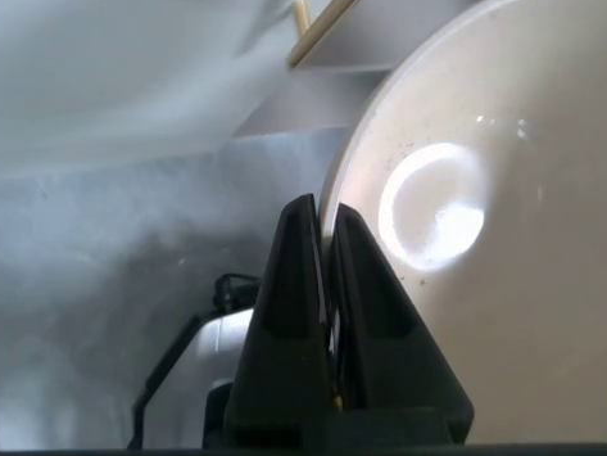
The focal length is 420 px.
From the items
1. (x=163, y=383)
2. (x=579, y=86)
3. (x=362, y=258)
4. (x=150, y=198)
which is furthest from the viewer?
(x=150, y=198)

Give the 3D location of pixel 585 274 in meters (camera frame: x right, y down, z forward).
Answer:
(0.120, 0.020, 0.180)

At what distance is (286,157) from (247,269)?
244 millimetres

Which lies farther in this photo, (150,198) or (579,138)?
(150,198)

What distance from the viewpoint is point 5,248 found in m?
0.658

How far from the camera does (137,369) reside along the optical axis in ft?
2.519

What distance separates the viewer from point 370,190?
16.5 cm

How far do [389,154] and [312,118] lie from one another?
61.6 cm

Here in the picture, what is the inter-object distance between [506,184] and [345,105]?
0.627 metres

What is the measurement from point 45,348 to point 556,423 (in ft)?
2.523

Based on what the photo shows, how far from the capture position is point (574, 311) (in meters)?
0.179

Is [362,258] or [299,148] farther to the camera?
[299,148]

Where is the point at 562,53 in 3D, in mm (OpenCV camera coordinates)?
(89, -60, 146)

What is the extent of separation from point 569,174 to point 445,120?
6.0 cm

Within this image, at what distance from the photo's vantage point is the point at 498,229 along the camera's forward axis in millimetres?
188

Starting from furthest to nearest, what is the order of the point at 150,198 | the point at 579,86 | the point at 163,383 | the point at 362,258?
the point at 150,198
the point at 163,383
the point at 579,86
the point at 362,258

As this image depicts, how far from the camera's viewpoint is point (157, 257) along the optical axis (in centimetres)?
76.5

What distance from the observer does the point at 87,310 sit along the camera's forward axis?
71.9 centimetres

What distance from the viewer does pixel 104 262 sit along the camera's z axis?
2.380 ft

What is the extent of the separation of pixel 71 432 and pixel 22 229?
1.219 feet

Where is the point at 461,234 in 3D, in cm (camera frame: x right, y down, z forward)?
(7.0, 0.3, 18.8)

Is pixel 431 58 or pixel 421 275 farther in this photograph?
pixel 421 275

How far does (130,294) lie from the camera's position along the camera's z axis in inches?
29.47
